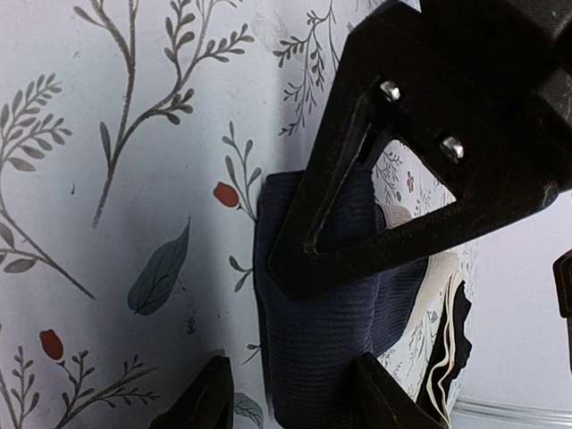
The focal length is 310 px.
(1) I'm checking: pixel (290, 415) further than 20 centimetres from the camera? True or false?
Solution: False.
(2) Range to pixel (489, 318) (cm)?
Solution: 55
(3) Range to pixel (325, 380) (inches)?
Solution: 3
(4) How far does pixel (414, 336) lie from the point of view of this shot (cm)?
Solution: 25
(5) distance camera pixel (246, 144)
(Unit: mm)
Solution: 105
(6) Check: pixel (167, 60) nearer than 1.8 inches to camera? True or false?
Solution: False.
